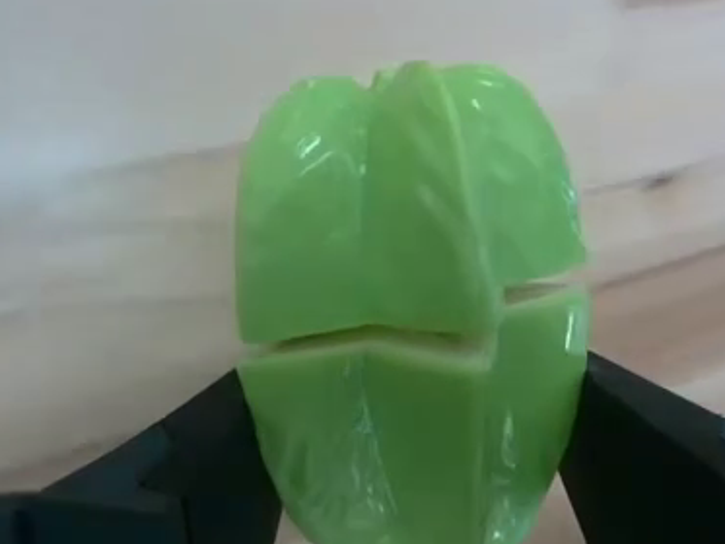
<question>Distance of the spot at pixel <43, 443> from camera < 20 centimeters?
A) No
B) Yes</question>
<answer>B)</answer>
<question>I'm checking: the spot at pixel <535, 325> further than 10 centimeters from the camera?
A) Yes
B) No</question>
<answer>B)</answer>
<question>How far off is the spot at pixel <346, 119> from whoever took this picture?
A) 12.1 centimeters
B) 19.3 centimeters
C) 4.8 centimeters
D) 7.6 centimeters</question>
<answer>D)</answer>
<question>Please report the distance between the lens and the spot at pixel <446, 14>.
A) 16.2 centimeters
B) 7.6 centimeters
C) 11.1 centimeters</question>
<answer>A)</answer>
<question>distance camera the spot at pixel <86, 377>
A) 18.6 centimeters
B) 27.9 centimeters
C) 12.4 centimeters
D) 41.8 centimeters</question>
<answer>C)</answer>
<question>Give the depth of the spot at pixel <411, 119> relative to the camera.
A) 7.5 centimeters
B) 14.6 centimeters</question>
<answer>A)</answer>
